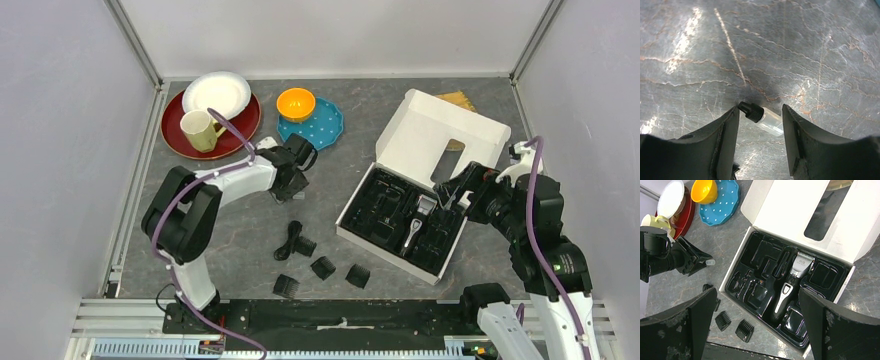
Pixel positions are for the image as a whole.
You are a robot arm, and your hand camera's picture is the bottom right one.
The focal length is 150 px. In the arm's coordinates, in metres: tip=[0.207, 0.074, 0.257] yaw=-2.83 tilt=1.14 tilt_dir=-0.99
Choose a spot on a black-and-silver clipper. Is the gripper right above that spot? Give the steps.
Black-and-silver clipper: pixel (791, 287)
Where the gripper would land: (807, 296)
Offset right in the image ≈ -0.024 m
Offset up in the image ≈ 0.020 m
Image right, in the arm's axes = (cos(yaw), sin(yaw)) = (cos(-2.83), sin(-2.83)) = (-0.952, -0.307)
Image up, in the arm's axes = (-sin(yaw), cos(yaw)) = (0.307, -0.952)
Move = offset right × image right + offset up × image up = -0.024 × (-0.952, -0.307) + 0.020 × (0.307, -0.952) = (0.029, -0.012) m
New position = tip + move = (0.207, 0.074) + (0.029, -0.012) = (0.236, 0.062) m
Distance to move = √(0.029² + (-0.012)²) = 0.031 m
Lined up (within 0.02 m)? 0.031 ≥ 0.02, so no
